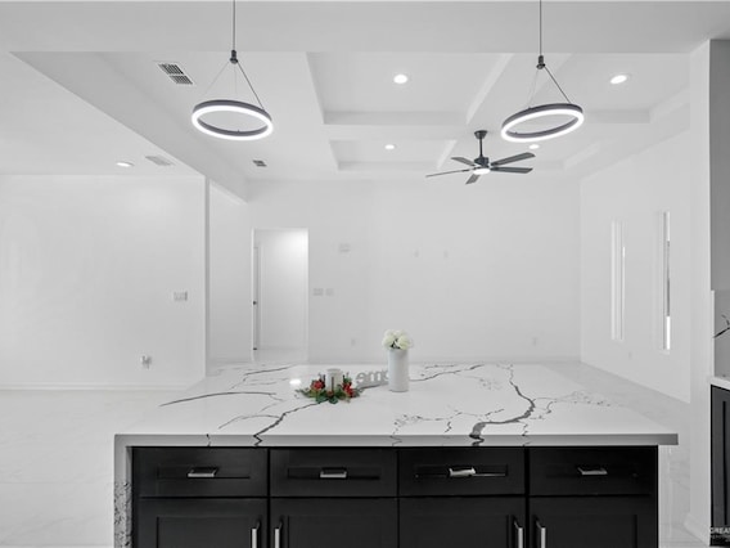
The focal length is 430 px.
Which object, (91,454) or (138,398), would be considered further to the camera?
(138,398)

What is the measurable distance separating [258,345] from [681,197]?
24.1 ft

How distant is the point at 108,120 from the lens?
11.4ft

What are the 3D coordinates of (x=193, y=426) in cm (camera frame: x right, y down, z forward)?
(-59, 53, 151)

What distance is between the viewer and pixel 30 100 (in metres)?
3.17

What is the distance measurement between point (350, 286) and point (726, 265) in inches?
204

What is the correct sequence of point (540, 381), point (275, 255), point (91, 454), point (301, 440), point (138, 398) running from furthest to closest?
point (275, 255) → point (138, 398) → point (91, 454) → point (540, 381) → point (301, 440)

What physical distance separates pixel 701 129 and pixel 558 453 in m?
2.24

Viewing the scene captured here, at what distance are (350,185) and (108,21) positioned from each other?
4.88 meters

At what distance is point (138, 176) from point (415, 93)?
3.69m

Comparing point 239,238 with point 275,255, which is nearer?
point 239,238

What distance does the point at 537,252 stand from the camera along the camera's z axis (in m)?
7.04

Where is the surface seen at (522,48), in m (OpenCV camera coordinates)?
(0.95, -1.35, 2.58)

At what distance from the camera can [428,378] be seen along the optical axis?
7.24 ft

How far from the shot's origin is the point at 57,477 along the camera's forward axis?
310 centimetres

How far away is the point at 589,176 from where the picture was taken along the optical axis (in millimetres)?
6713

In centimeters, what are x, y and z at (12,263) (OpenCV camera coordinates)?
(-442, -14, 549)

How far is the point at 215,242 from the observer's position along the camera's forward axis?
705 cm

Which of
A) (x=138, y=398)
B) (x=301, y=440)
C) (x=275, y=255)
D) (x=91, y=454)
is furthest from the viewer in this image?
(x=275, y=255)

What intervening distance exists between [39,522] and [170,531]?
5.82 feet

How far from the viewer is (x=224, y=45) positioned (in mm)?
2544

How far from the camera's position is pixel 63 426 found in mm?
4161

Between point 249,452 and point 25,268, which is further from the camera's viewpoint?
point 25,268
